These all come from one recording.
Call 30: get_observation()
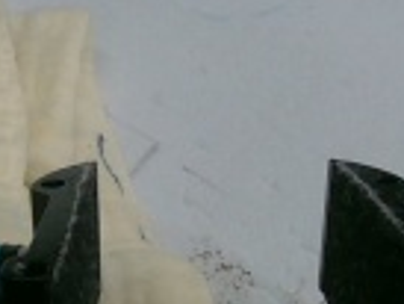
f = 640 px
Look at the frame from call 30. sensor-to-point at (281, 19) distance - 241 millimeters
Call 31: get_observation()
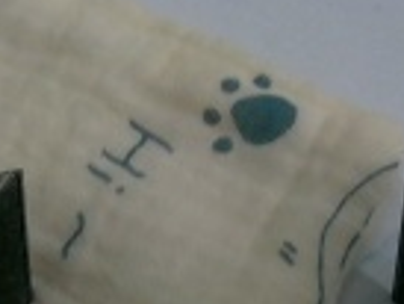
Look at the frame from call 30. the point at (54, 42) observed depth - 197 millimeters
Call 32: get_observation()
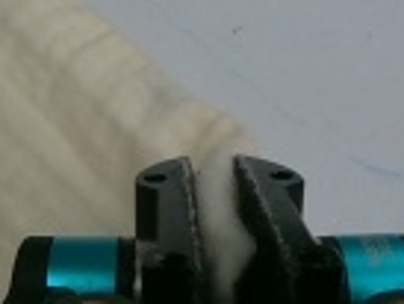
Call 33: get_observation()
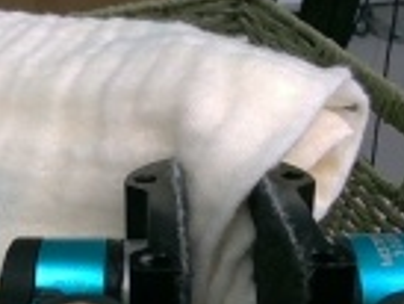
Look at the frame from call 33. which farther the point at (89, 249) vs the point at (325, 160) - the point at (325, 160)
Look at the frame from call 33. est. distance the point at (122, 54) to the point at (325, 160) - 56 millimeters
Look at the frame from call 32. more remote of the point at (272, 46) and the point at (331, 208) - the point at (272, 46)
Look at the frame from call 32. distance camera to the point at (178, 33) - 186 millimeters
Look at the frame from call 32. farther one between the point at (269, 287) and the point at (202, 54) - the point at (202, 54)
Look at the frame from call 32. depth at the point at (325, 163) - 166 millimeters
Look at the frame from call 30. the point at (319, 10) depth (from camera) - 250 millimeters
